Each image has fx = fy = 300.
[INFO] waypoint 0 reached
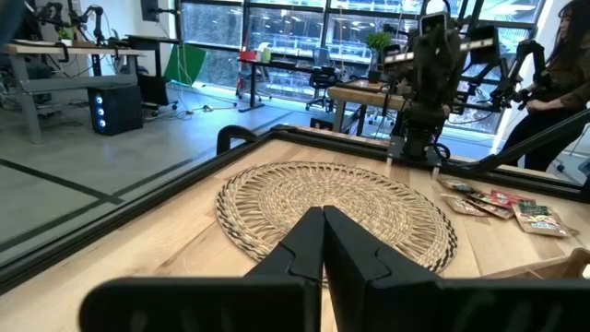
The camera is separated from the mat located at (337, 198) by 0.51 m.
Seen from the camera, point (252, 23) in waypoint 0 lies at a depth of 4.39 m.
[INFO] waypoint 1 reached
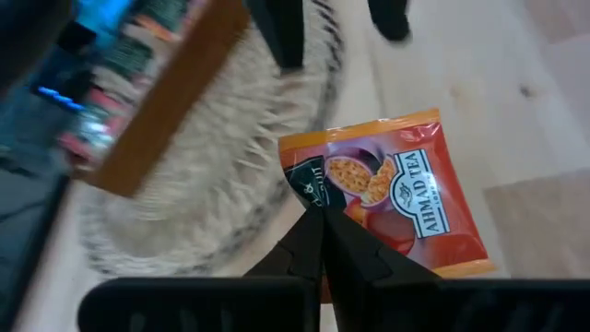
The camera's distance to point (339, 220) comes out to 0.09 m.
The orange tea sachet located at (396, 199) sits 0.11 m from the camera.
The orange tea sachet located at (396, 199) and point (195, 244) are 0.18 m apart.
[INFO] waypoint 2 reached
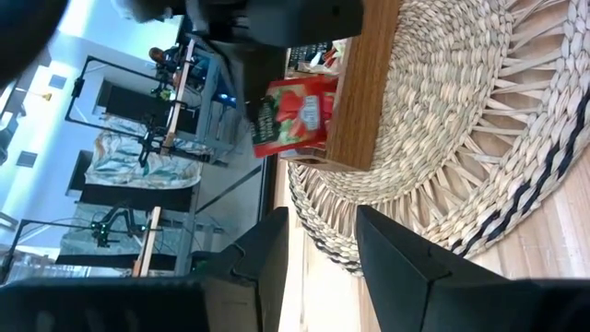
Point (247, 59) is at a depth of 0.22 m.
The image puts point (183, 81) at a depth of 3.43 m.
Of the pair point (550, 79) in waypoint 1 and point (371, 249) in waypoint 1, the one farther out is point (550, 79) in waypoint 1.
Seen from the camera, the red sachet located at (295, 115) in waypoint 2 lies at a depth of 0.27 m.
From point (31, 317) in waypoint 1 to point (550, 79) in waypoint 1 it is 0.51 m.
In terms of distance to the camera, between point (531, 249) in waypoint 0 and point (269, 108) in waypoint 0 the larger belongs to point (269, 108) in waypoint 0.
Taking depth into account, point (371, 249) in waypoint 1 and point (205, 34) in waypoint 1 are 0.30 m apart.
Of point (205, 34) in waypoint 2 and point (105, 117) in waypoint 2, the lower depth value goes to point (205, 34) in waypoint 2.
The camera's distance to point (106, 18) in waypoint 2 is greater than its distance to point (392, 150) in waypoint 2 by 3.31 m.
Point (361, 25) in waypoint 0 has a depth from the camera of 3.98 m.
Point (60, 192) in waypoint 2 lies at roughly 3.48 m from the camera.
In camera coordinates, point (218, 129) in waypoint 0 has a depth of 3.62 m.
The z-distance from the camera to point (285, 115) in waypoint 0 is 4.33 m.
